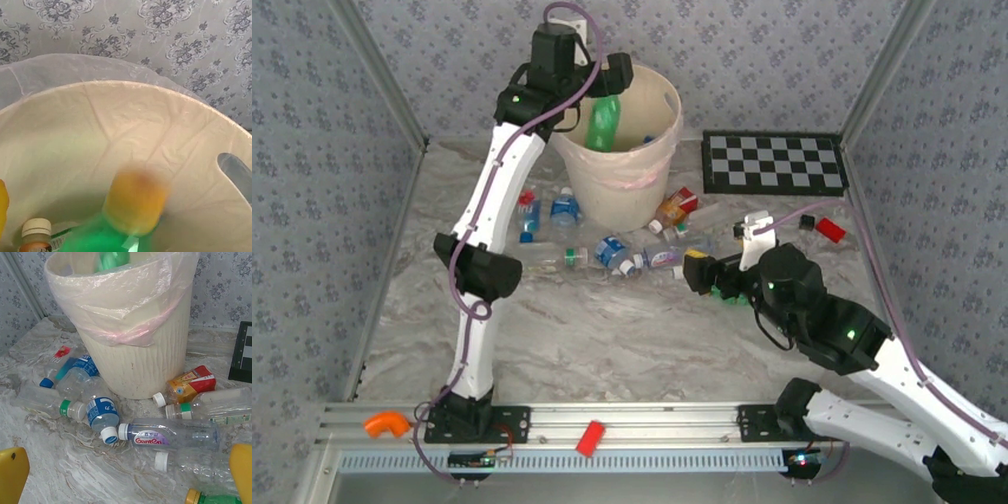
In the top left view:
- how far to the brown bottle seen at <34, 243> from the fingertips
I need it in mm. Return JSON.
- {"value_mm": 287}
